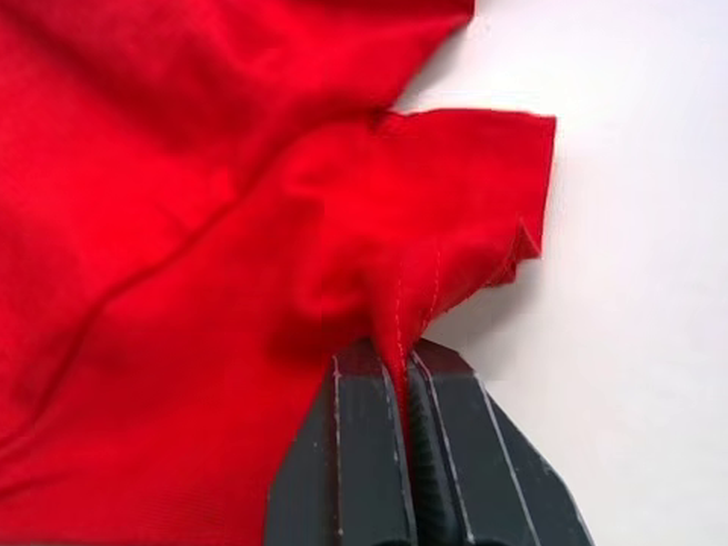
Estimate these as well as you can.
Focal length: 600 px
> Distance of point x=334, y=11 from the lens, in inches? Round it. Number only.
6
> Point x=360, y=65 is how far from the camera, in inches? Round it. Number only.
6
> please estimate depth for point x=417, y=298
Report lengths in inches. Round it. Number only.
4
